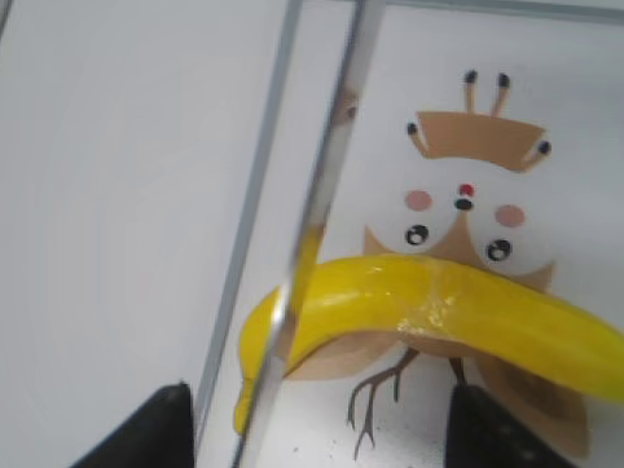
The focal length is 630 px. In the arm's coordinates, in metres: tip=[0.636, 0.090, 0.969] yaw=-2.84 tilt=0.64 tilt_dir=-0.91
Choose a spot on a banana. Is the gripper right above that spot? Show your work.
Banana: pixel (416, 296)
Where the gripper would land: (411, 427)
Gap right in the picture ≈ 0.006 m
Gap up in the picture ≈ 0.055 m
Picture right, in the arm's axes = (cos(yaw), sin(yaw)) = (cos(-2.84), sin(-2.84)) = (-0.955, -0.297)
Picture up, in the arm's axes = (-sin(yaw), cos(yaw)) = (0.297, -0.955)
Move = gap right × picture right + gap up × picture up = 0.006 × (-0.955, -0.297) + 0.055 × (0.297, -0.955) = (0.011, -0.054) m
Goal = tip + move = (0.636, 0.090) + (0.011, -0.054) = (0.647, 0.036) m
Length of the move = √(0.011² + (-0.054)²) = 0.055 m
Lined up (within 0.02 m)? 0.055 ≥ 0.02, so no
